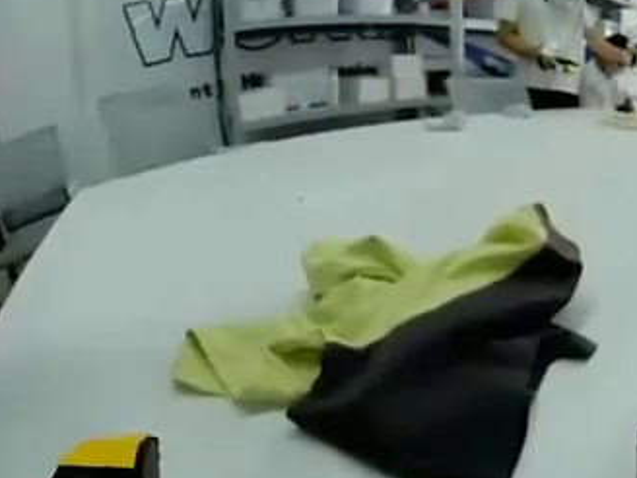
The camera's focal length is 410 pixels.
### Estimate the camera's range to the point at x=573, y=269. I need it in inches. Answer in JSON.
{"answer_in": 11.1}

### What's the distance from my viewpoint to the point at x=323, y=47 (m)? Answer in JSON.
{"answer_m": 2.774}

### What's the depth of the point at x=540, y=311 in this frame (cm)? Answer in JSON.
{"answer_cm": 26.7}

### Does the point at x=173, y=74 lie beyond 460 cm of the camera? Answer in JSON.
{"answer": false}

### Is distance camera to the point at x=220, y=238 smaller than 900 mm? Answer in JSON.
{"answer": true}

